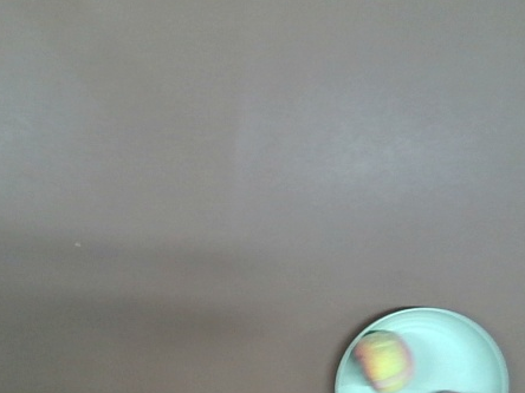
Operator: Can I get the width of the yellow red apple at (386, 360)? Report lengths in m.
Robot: 0.062 metres
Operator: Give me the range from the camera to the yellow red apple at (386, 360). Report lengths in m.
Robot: 0.559 metres
